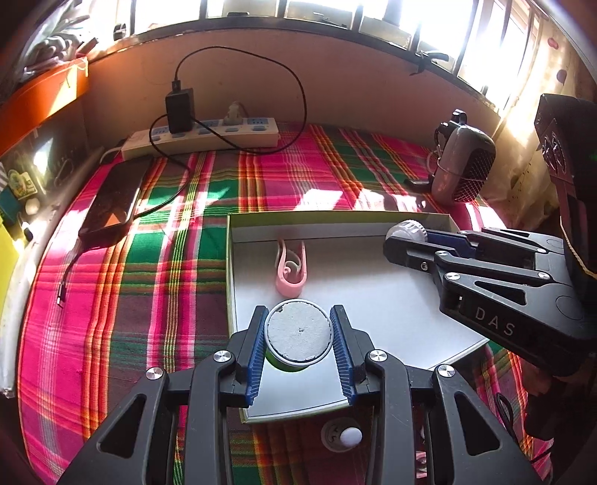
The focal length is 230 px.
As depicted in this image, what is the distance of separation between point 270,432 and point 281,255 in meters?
0.132

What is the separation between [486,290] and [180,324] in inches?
7.40

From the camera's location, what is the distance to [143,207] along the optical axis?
0.214 m

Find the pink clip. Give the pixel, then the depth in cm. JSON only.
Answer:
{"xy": [291, 267], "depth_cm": 17.8}

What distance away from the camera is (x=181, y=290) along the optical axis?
0.166 meters

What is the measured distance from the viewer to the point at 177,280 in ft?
0.557

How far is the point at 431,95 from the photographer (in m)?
0.371

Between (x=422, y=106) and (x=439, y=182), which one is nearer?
(x=439, y=182)

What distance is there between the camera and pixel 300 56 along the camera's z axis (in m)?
0.299

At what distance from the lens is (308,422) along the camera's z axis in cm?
12.2

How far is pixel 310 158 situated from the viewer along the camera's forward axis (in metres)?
0.319

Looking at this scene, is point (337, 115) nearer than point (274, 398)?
No

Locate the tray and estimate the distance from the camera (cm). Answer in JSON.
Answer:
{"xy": [228, 284], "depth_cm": 14.2}

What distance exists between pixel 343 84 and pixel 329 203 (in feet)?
0.972

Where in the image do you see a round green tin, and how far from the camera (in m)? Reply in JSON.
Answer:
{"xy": [299, 338], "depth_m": 0.103}

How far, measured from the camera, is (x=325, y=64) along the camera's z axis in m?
0.318

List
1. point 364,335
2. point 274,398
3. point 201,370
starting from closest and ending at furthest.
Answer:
point 201,370
point 364,335
point 274,398

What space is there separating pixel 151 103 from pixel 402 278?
49.3 centimetres

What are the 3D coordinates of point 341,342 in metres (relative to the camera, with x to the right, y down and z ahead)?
(0.018, 0.037, 0.089)

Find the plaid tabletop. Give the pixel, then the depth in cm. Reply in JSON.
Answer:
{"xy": [149, 299], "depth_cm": 15.7}

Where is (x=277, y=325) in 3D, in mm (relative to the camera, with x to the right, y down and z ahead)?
(-10, 34, 105)
